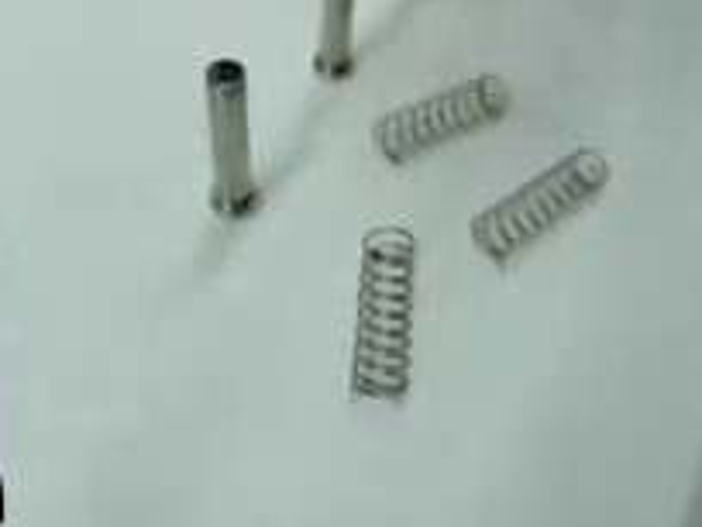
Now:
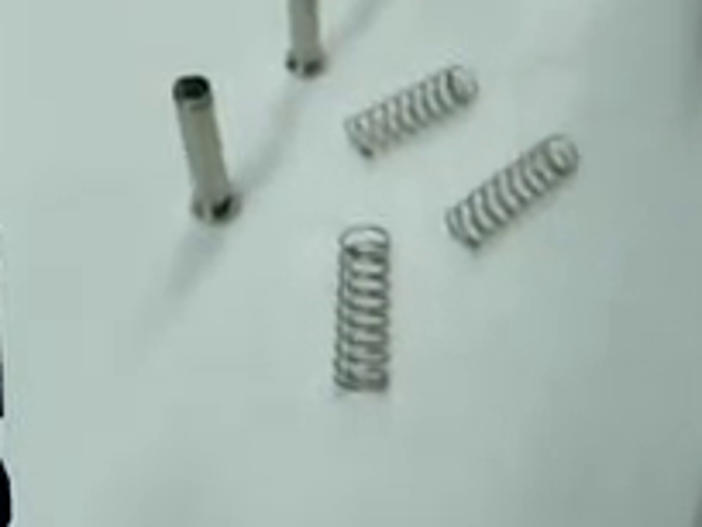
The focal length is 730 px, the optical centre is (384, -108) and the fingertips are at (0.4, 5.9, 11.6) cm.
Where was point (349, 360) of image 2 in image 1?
[367, 365]
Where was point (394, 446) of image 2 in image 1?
[407, 452]
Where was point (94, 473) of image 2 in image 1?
[96, 465]
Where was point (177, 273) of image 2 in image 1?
[193, 266]
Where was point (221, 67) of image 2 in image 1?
[249, 61]
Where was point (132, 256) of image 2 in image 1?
[147, 246]
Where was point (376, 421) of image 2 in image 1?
[391, 427]
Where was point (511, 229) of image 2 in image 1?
[536, 240]
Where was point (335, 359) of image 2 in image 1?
[353, 363]
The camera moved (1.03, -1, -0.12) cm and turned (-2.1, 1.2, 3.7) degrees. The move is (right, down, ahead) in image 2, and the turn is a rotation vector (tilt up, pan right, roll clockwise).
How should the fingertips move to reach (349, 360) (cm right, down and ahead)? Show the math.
Same point in image 1: (367, 365)
Lens distortion: too large to triangulate
Depth by eye ≈ 18.4 cm
Right of the camera ≈ -1.0 cm
Down from the camera ≈ 13.9 cm
From the fingertips = (right, down, depth) - fingertips = (-1.0, 13.9, 18.4) - (0.4, 5.9, 11.6) = (-1.4, 8.0, 6.8) cm
Between the fingers? no
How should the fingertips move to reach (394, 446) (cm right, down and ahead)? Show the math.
Same point in image 1: (407, 452)
Lens distortion: too large to triangulate
Depth by eye ≈ 16.0 cm
Right of the camera ≈ 0.3 cm
Down from the camera ≈ 15.4 cm
From the fingertips = (right, down, depth) - fingertips = (0.3, 15.4, 16.0) - (0.4, 5.9, 11.6) = (-0.1, 9.5, 4.4) cm
Between the fingers? no
